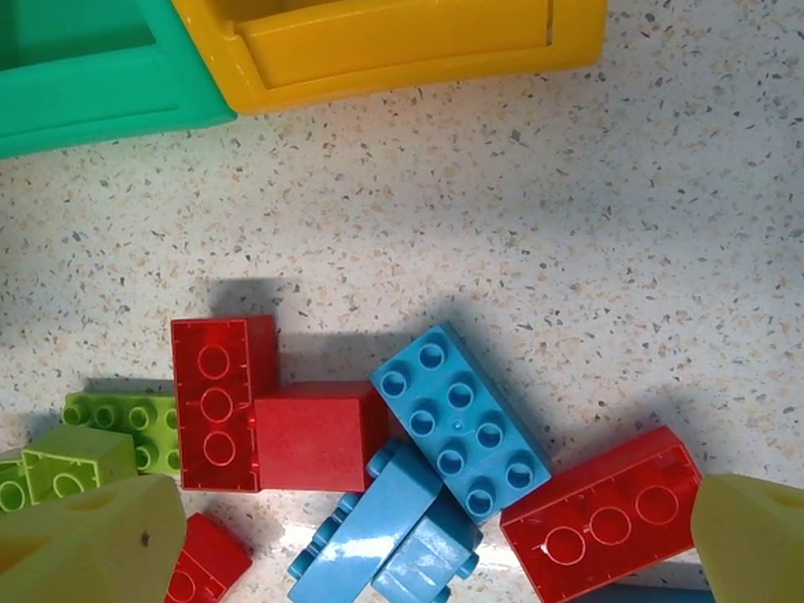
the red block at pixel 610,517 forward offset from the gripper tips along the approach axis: 55 mm
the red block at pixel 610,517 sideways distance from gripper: 57 mm right
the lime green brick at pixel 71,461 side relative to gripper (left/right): left
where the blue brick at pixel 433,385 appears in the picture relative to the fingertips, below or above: above
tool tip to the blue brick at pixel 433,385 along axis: 82 mm
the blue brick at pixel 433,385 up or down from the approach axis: down
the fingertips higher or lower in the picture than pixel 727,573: higher
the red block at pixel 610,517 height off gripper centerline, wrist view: 65 mm down
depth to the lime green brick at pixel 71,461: 192 mm
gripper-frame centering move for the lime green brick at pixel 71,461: 130 mm left; 64 mm down
